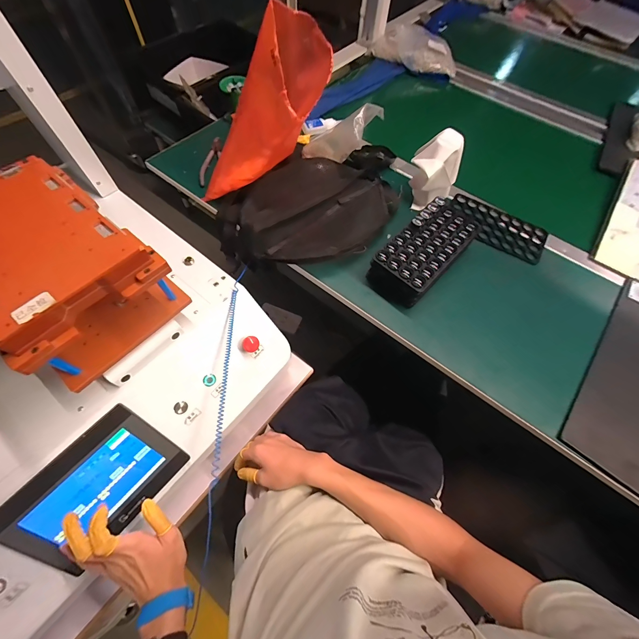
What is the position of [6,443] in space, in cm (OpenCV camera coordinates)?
(-42.4, 16.8, 40.4)

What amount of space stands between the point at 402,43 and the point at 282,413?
43.41 inches

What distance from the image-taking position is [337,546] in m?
0.383

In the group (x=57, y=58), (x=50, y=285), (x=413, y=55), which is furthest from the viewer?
(x=57, y=58)

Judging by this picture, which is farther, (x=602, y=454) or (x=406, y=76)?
(x=406, y=76)

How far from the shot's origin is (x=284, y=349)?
0.587 m

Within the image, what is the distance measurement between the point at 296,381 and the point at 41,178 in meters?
0.540

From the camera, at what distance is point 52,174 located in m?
0.405

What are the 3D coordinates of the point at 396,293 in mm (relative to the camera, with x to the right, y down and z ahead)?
(129, -43, 499)

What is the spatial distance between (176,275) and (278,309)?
29.55 inches

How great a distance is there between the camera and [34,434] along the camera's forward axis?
0.411m

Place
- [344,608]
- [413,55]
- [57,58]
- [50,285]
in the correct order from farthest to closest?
[57,58]
[413,55]
[50,285]
[344,608]

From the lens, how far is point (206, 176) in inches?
24.35

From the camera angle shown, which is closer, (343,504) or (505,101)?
(343,504)

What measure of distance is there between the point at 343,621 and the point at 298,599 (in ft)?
0.395

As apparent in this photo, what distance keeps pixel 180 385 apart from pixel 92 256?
233mm

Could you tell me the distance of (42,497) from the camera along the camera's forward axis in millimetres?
399

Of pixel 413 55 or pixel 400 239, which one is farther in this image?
pixel 413 55

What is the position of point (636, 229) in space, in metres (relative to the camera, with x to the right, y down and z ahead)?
(0.642, -0.182, 0.605)

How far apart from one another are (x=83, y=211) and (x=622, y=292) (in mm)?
869

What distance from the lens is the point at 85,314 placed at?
1.429 ft

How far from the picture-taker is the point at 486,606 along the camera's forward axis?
0.367m

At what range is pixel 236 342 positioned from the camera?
1.729 feet
